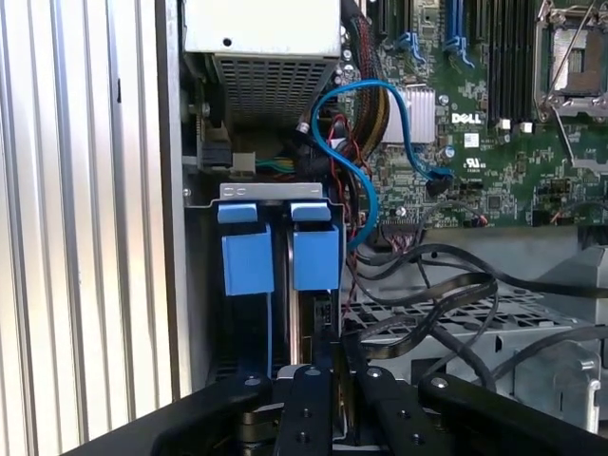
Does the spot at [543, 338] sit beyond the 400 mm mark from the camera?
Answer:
Nope.
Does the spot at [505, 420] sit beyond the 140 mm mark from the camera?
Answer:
Nope.
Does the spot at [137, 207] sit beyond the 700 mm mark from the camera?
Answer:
Nope.
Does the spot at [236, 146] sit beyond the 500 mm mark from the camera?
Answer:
Nope.
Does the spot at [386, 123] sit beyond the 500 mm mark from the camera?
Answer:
Nope.
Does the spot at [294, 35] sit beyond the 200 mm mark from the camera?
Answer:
Nope.
